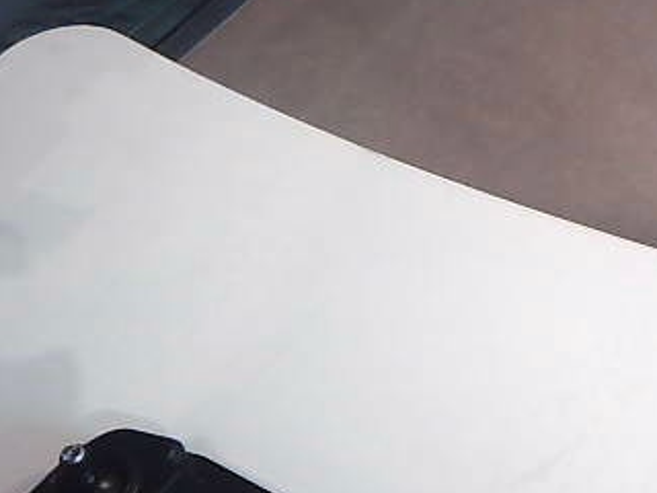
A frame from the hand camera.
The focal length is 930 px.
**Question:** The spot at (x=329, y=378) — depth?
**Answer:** approximately 40.0 cm

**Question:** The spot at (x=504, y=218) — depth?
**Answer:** approximately 43.9 cm

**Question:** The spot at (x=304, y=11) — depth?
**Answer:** approximately 186.4 cm

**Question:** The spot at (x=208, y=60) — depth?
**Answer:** approximately 181.9 cm

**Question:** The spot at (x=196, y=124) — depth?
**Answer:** approximately 52.5 cm

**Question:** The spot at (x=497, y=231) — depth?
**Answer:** approximately 43.5 cm

